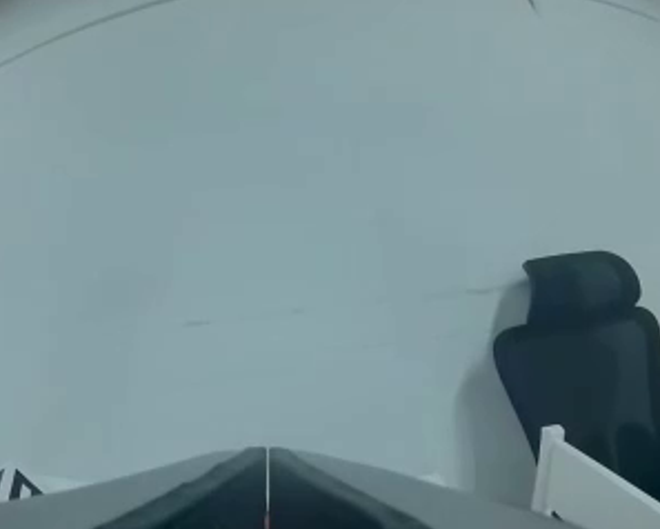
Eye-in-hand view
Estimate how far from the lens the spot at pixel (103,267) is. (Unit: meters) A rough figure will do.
0.77 meters
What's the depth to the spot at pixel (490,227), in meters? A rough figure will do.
0.87 meters
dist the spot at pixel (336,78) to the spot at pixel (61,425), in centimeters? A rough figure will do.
127 centimeters
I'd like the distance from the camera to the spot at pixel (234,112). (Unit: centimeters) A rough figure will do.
85 centimeters
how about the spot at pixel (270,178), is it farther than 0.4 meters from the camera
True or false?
True
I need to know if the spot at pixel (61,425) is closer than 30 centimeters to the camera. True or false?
False
